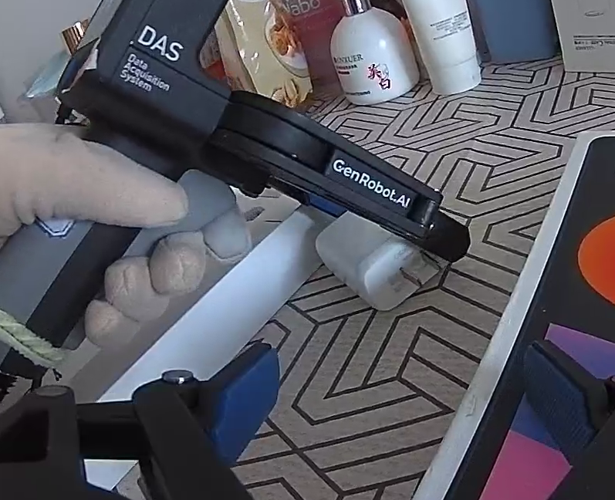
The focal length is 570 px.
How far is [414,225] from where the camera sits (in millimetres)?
213

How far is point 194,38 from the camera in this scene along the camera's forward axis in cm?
18.0

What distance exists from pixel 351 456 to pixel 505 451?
0.282ft

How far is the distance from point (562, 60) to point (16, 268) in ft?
1.585

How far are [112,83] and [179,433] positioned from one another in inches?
5.01

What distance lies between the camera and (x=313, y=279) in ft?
1.092

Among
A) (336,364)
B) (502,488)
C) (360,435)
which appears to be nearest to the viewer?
(502,488)

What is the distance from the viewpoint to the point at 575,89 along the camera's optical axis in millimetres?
421

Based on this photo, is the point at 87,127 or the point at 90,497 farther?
the point at 87,127

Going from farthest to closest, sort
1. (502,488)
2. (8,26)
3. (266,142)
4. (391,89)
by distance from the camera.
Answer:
(8,26) > (391,89) > (266,142) > (502,488)

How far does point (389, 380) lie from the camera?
0.806ft

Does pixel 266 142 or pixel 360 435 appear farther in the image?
pixel 360 435

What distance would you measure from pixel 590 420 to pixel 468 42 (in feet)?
1.494

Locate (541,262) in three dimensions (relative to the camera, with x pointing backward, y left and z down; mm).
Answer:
(-205, -88, 5)

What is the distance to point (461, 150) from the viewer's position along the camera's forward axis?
1.311 ft

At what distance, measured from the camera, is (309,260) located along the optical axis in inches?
13.00

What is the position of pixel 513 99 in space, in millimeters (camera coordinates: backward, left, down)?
(-444, -169, -125)

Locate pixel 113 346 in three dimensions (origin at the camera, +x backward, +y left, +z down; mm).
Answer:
(-216, 77, 38)

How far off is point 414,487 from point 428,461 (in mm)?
12

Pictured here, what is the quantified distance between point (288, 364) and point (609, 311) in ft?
0.520

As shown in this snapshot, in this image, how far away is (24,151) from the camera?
0.188m

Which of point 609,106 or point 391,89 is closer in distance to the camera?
point 609,106

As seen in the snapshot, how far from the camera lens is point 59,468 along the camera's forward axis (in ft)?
0.222
